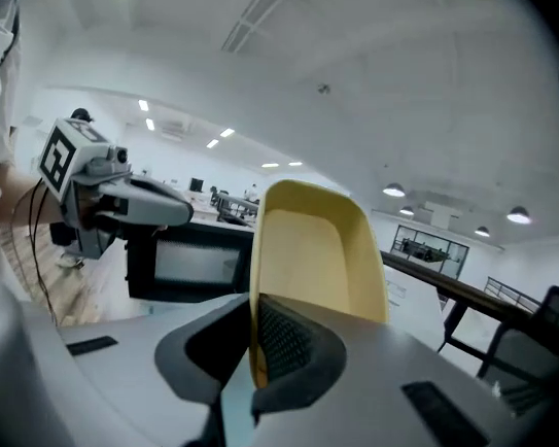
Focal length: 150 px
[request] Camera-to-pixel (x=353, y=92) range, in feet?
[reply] approx. 7.3 feet
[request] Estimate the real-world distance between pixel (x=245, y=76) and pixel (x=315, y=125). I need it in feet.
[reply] approx. 5.6 feet
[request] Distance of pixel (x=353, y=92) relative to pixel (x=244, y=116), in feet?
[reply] approx. 6.8 feet
